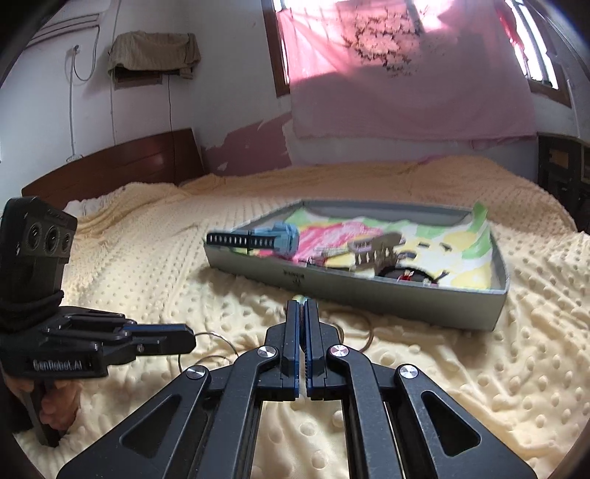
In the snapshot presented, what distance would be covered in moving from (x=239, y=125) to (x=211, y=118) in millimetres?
321

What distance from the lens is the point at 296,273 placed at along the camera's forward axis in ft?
0.660

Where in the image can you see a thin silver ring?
(206,337)

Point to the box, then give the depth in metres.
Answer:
(368, 291), 0.161 metres

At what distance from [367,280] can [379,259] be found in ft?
0.176

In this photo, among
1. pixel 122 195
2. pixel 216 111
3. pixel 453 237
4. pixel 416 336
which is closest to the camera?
pixel 416 336

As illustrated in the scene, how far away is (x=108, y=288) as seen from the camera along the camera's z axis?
0.823 feet

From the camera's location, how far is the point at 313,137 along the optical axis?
117.9cm

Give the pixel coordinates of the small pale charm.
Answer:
(301,297)

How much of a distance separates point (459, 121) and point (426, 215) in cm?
83.4

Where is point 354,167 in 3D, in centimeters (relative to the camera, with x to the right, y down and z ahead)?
(28.4, -39.9, 104.8)

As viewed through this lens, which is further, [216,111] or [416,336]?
[216,111]

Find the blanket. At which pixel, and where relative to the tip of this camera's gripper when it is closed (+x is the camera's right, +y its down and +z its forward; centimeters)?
(461, 368), offset (10.1, 3.8, -3.1)

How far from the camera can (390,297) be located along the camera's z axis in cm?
15.2

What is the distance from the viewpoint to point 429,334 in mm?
127

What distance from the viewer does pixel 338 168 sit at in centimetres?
108.6

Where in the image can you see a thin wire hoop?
[368, 335]

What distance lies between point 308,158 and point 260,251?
1.133 m

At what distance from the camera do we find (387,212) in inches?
14.71

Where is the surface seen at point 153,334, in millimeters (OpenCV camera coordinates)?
(-91, 55, 116)

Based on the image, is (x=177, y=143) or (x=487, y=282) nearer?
(x=487, y=282)

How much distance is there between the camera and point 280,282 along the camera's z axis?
220 mm
